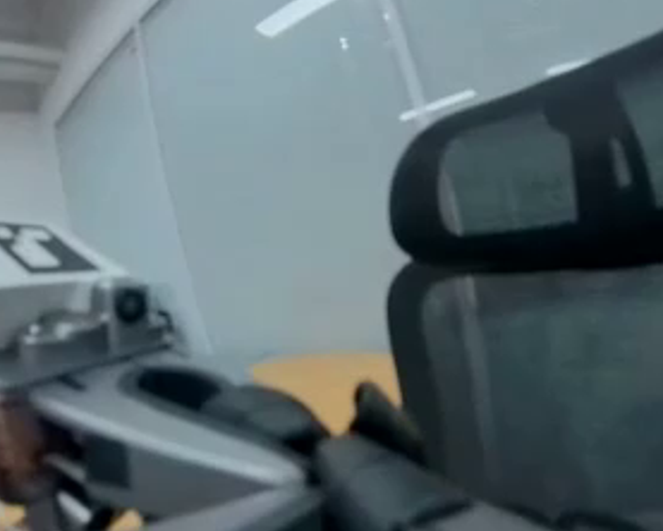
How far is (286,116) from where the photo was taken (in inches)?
44.44

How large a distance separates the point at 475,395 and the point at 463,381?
0.022 meters

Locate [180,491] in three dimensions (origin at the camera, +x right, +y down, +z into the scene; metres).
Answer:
(-0.051, 0.075, 0.102)

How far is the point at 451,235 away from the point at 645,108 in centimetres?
19.2

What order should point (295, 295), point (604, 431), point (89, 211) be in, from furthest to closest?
point (89, 211), point (295, 295), point (604, 431)

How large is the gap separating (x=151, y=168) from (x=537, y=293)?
1.608 meters

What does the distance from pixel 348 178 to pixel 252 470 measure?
100.4 centimetres

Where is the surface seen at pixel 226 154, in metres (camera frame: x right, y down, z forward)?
(-0.376, -0.405, 1.272)

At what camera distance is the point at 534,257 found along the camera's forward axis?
296 millimetres

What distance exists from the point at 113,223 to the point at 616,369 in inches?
80.39

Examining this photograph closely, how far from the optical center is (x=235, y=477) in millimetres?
98

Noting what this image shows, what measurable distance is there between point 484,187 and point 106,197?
1.966 m

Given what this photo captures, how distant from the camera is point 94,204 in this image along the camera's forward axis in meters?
1.822

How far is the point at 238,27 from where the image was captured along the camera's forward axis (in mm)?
1181

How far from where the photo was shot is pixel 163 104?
4.654 ft

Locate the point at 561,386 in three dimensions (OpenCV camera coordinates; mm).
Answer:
(215, 108, 290)

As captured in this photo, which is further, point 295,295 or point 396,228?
point 295,295

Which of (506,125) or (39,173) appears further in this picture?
(39,173)

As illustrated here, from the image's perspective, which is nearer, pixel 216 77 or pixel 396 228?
pixel 396 228

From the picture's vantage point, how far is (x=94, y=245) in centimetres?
188.1

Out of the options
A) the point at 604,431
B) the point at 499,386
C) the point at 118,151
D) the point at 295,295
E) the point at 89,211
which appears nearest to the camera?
the point at 604,431

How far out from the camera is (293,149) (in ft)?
3.710

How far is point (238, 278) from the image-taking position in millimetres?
1316
